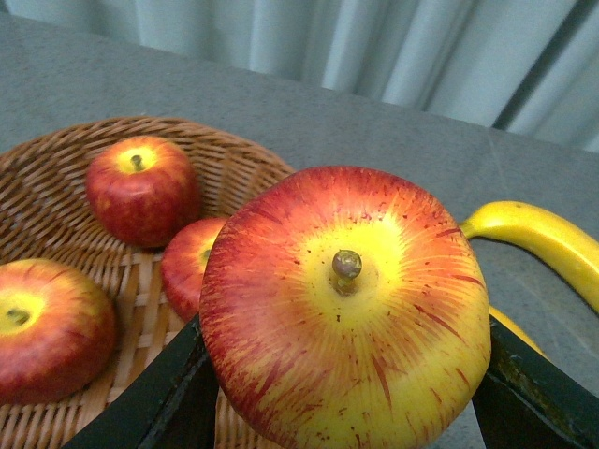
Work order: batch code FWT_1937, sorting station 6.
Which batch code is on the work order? FWT_1937
Determine whether the spot at pixel (459, 402) is positioned at a distance of less than 4 cm from the camera. No
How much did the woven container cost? Can't tell from the photo.
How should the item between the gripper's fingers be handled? Grip it gently so that it doesn't bruise.
Give an estimate of the distance between the held apple located at (346, 308) and the spot at pixel (305, 219). Roughly 2.1 cm
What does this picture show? A dark gripper holds a red and yellow apple, with more apples in a wicker basket and yellow banana-like fruit on a grey surface.
